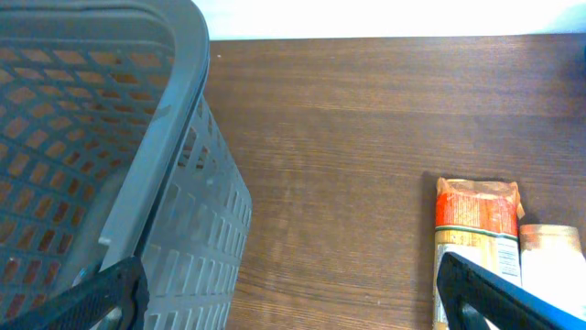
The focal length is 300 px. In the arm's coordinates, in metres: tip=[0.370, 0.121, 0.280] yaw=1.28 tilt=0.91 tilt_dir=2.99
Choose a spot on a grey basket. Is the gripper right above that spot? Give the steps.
Grey basket: at (113, 54)
Where the gripper would land: (334, 296)
Gap right in the image ≈ -0.158 m
Gap up in the image ≈ 0.172 m
Image right, in the arm's axes = (cos(yaw), sin(yaw)) = (cos(1.28), sin(1.28)) = (0.287, 0.958)
Image up, in the arm's axes = (-sin(yaw), cos(yaw)) = (-0.958, 0.287)
Move = gap right · image right + gap up · image up = -0.158 · (0.287, 0.958) + 0.172 · (-0.958, 0.287) = (-0.210, -0.102) m
New position = tip + move = (0.370, 0.121) + (-0.210, -0.102) = (0.160, 0.019) m
Distance to move = √((-0.210)² + (-0.102)²) = 0.233 m
Lined up (within 0.02 m)? 0.233 ≥ 0.02, so no
